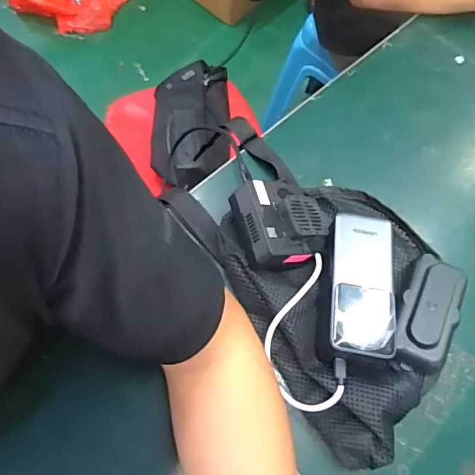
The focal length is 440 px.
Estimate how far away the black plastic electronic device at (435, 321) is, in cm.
39.4
